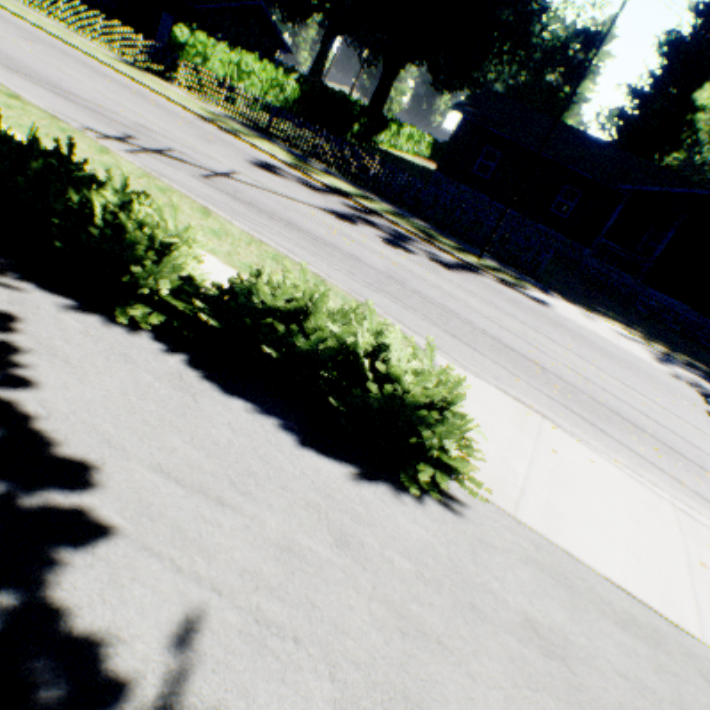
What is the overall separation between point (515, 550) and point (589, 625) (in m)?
0.88

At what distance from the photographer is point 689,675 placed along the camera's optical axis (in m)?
5.33

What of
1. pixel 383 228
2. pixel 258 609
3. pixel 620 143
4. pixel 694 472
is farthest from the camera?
pixel 620 143

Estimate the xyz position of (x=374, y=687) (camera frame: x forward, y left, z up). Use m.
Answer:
(3.74, -0.12, -2.16)

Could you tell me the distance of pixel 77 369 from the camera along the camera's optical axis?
5144 millimetres

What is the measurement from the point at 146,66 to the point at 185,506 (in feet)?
86.1

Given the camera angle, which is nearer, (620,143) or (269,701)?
(269,701)

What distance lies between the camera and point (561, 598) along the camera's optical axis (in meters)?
5.46

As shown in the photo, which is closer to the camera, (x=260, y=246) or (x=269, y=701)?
(x=269, y=701)

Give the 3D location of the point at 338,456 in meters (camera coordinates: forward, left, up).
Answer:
(5.83, 0.17, -1.03)

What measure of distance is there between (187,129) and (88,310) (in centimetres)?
1347

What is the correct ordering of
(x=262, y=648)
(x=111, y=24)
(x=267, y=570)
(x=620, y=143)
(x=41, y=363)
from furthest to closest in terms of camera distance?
(x=620, y=143)
(x=111, y=24)
(x=41, y=363)
(x=267, y=570)
(x=262, y=648)

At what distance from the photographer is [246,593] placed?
3908 mm

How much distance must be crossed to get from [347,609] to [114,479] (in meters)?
1.99

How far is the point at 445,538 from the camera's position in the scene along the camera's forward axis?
5.45 meters

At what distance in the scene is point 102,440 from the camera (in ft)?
14.8

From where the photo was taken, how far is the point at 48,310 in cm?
575

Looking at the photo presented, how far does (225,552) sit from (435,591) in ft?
5.93

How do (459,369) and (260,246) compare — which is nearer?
(459,369)

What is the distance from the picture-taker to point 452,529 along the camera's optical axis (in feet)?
18.5

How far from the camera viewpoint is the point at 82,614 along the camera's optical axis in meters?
3.27

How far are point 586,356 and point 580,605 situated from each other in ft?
32.1

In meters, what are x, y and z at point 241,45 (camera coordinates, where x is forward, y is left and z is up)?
(41.73, 8.51, 23.04)
